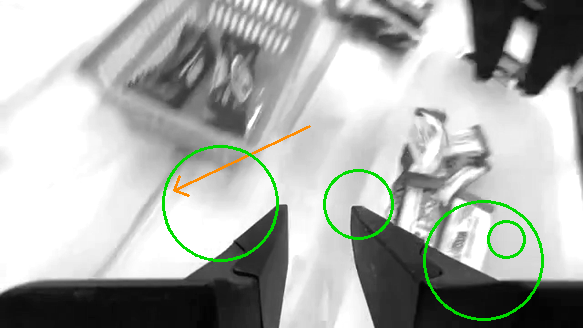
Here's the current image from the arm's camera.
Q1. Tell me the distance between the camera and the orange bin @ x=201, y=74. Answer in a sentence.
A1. The depth of the orange bin @ x=201, y=74 is 23.1 cm.

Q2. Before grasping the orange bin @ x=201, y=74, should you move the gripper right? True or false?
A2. false

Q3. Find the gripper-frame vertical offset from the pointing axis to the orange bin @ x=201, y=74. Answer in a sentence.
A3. Seen from the wrist camera, the orange bin @ x=201, y=74 sits off the gripper axis vertically, at 4.5 cm up.

